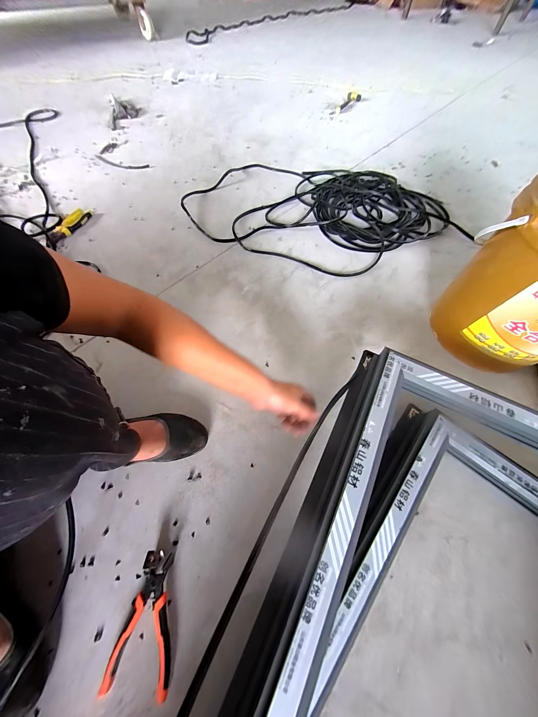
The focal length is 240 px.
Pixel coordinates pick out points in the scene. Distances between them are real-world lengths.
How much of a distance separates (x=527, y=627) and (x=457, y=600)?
103mm

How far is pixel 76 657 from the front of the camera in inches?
14.41

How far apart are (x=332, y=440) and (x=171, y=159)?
51.46 inches

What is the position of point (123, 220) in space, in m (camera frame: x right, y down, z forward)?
(-0.519, -0.491, 0.867)

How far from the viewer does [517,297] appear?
44.9 centimetres

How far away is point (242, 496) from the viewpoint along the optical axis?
0.469 metres

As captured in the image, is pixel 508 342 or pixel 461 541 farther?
pixel 508 342

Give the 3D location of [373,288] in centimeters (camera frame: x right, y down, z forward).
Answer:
(31.1, -20.8, 72.6)

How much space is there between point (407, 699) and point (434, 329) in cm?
69.1

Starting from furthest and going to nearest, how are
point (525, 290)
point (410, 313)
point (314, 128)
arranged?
point (314, 128) > point (410, 313) > point (525, 290)

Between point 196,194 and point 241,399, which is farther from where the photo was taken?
point 196,194

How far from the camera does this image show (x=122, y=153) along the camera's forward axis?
106.7 centimetres

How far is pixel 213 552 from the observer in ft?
1.398

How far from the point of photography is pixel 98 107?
1.207 m

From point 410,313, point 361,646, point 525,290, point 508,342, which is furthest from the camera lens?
point 410,313

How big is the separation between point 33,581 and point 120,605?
204mm

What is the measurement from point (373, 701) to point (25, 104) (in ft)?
7.924

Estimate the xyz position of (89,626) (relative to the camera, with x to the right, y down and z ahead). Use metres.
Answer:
(-0.282, 0.420, 0.382)

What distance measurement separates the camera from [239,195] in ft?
3.092

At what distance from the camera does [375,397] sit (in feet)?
1.336

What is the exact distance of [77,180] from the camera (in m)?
0.965

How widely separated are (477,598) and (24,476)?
2.130ft

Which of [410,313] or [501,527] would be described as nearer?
[501,527]
